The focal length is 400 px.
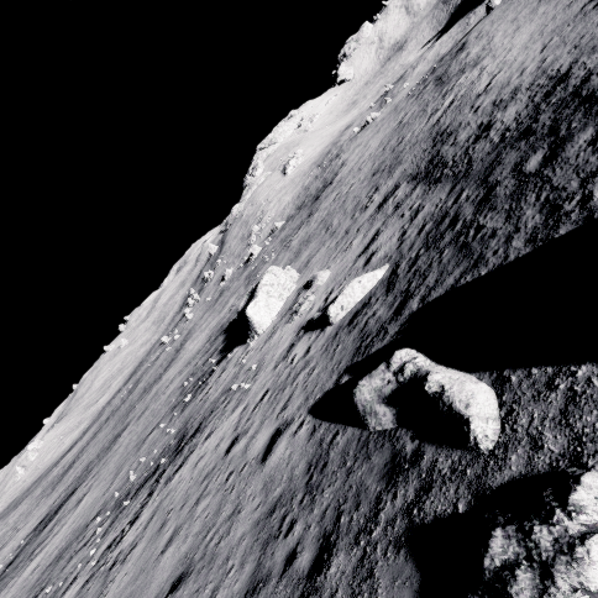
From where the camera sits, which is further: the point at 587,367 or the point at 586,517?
the point at 587,367

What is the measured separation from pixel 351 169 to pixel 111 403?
203 feet

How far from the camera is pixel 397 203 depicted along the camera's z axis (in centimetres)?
2227

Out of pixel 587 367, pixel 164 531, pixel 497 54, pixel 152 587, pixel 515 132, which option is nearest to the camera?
pixel 587 367

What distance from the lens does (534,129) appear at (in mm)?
14305

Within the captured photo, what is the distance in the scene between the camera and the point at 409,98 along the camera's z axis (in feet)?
167

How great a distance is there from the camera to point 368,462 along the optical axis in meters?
8.20

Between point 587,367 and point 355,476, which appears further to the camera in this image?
point 355,476

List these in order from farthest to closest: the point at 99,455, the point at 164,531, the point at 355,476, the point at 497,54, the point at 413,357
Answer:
1. the point at 99,455
2. the point at 497,54
3. the point at 164,531
4. the point at 413,357
5. the point at 355,476

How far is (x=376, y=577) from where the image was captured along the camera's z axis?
6.04 meters

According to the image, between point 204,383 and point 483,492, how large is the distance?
75.7ft

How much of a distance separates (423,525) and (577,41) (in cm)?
2141

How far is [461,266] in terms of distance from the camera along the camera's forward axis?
36.7 feet

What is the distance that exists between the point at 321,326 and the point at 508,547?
41.4 feet

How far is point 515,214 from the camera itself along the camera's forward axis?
10864 mm

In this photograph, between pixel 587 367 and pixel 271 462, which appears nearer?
pixel 587 367

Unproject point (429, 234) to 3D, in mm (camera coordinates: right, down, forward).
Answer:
(4836, -2393, 15062)

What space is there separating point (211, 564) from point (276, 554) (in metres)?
2.82

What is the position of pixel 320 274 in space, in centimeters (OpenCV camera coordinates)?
(119, -133, 2262)

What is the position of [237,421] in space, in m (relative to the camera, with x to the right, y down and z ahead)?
(-2.58, 5.17, 16.31)

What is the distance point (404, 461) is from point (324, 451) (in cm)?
301

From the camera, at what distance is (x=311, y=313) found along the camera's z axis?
19405 millimetres

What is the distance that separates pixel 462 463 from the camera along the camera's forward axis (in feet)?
20.6
